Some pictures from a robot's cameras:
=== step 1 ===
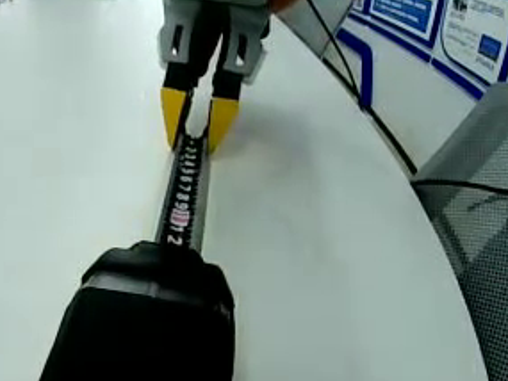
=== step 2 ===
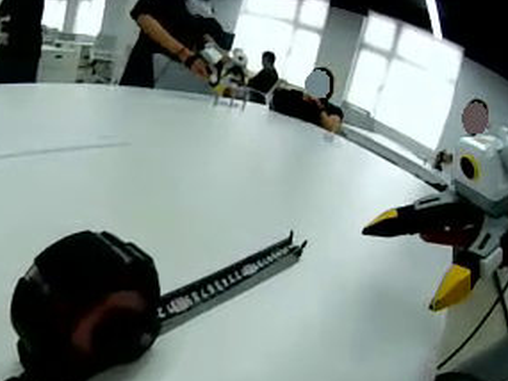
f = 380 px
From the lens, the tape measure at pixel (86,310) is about 6.3 in away.
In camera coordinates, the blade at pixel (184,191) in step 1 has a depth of 9.7 in.
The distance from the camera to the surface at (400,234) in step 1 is 11.6 in.
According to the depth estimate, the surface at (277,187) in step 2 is 27.3 in from the camera.
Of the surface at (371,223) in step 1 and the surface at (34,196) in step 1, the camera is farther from the surface at (371,223) in step 1.
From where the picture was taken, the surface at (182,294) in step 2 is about 11.3 in away.
